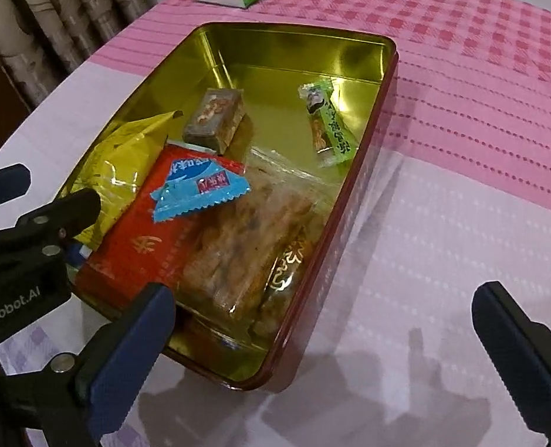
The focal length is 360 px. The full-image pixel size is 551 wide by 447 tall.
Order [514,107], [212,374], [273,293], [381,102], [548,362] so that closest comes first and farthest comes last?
[548,362] < [212,374] < [273,293] < [381,102] < [514,107]

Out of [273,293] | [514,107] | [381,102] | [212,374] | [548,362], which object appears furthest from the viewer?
[514,107]

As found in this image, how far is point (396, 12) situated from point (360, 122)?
6.69 inches

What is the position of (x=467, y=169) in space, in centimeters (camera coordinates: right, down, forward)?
(12.4, -3.3, 21.0)

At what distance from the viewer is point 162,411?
0.180 metres

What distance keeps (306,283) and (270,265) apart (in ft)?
0.059

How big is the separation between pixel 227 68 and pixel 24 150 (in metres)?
0.254

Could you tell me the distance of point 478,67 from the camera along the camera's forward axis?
0.251 meters

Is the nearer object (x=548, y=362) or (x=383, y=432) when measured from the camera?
(x=548, y=362)

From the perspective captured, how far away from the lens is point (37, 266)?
9.9cm

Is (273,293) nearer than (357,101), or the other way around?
(273,293)

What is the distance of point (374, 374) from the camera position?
0.553 ft

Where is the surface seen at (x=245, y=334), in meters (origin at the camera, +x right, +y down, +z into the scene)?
(-0.013, 0.047, 0.149)

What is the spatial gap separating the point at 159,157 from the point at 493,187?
210 millimetres

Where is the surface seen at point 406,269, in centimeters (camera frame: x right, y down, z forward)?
(7.2, 2.7, 19.1)

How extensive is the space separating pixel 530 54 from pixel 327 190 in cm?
25.9

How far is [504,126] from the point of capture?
0.219 meters

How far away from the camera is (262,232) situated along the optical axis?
16.4 centimetres

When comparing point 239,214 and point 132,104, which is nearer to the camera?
point 239,214

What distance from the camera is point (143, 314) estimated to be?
0.092 meters

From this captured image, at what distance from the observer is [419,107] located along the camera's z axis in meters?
0.243

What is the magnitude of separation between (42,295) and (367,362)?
15.0 cm

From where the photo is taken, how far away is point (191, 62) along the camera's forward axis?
0.927 ft
